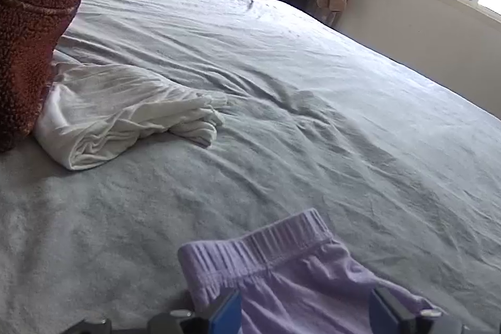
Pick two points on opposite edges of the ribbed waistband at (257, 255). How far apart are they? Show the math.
Real size ≈ 2.2 cm
Opposite edges: (251, 232), (262, 270)
Apparent size = √((262 - 251)² + (270 - 232)²) = 40 px
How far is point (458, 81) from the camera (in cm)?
233.5
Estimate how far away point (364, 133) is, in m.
0.518
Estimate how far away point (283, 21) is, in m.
1.296
